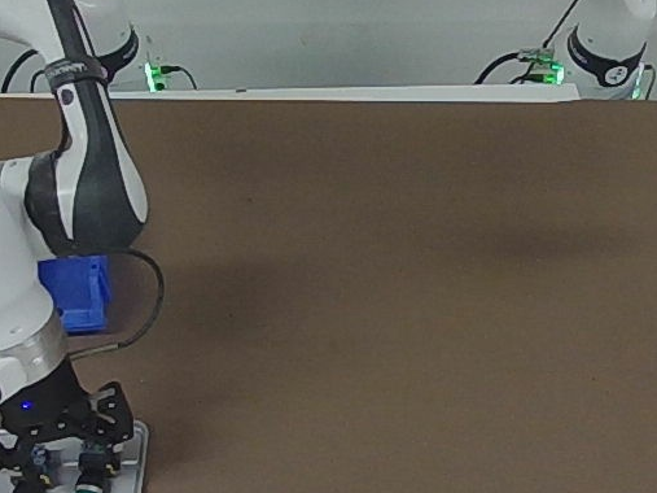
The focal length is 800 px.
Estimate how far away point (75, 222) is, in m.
0.692
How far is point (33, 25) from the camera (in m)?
0.700
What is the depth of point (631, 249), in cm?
108.3
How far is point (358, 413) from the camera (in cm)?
94.4
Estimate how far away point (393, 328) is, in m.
1.011
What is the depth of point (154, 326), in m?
1.007
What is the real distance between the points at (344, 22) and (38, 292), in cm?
137.1
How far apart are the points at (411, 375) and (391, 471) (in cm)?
12.4
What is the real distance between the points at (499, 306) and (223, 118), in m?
0.509
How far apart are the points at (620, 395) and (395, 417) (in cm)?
27.4
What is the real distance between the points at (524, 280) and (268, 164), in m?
0.404
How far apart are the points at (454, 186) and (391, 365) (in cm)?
30.2
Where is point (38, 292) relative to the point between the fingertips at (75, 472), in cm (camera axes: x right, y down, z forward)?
2.1, -19.4, -15.3
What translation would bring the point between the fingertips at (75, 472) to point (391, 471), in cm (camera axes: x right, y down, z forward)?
33.2, 1.9, 7.7
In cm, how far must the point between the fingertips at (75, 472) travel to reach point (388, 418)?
35.1
